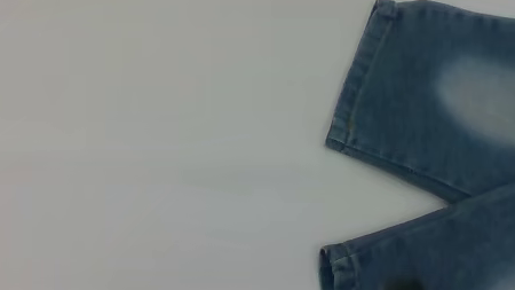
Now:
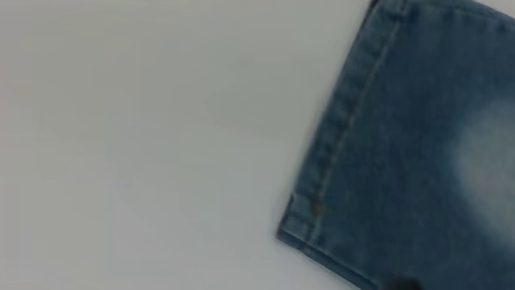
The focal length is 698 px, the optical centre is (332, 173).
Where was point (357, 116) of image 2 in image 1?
[370, 73]
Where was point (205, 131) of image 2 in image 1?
[271, 91]
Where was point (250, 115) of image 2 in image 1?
[299, 80]
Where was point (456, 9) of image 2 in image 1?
[426, 8]
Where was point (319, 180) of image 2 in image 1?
[349, 110]
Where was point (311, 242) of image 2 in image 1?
[348, 143]
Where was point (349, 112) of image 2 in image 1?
[365, 72]
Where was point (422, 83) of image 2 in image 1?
[411, 51]
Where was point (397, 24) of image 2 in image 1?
[390, 21]
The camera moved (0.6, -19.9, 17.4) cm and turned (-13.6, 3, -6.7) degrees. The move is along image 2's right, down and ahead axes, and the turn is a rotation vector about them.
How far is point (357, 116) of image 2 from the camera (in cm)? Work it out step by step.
Same point in image 1: (370, 73)
Lens distortion: small
With the camera's turn undone = (370, 73) rotated by (13.6, -3, 6.7) degrees = (357, -101)
Shift in y = -101 − 116 = -217 px
Pixels from centre = -101 − 173 = -274 px
Depth = (focal length × move down − pixels from centre × move ahead) / shift = (698 × (-19.9) − (-274) × 17.4) / (-217) = (-13890.2 − (-4767.6)) / (-217) = -9122.6 / (-217) = 42.0 cm
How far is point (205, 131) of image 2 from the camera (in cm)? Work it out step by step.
Same point in image 1: (271, 91)
Lens distortion: small
With the camera's turn undone = (271, 91) rotated by (13.6, -3, 6.7) degrees = (250, -95)
Shift in y = -95 − 131 = -226 px
Pixels from centre = -95 − 173 = -268 px
Depth = (focal length × move down − pixels from centre × move ahead) / shift = (698 × (-19.9) − (-268) × 17.4) / (-226) = (-13890.2 − (-4663.2)) / (-226) = -9227 / (-226) = 40.8 cm
